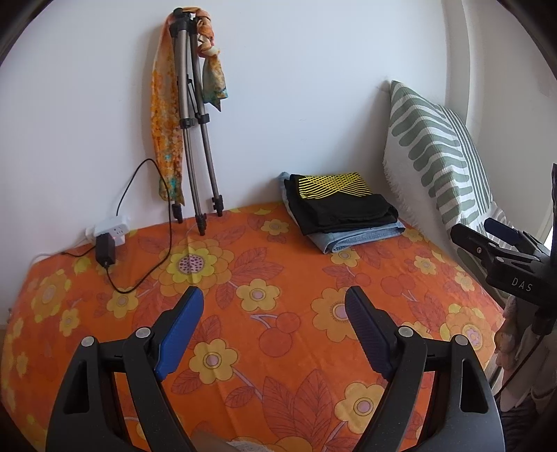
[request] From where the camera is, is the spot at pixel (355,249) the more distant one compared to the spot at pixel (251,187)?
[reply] Nope.
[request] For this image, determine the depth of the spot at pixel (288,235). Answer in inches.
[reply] 19.2
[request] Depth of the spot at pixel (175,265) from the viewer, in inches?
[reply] 15.5
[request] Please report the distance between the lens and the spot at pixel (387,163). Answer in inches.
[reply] 23.5
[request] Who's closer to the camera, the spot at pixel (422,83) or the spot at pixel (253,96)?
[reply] spot at pixel (253,96)
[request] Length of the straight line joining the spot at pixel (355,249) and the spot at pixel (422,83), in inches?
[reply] 30.3
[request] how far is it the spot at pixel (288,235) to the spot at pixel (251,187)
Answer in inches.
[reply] 6.9
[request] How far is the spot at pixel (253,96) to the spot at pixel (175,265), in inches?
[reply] 16.2
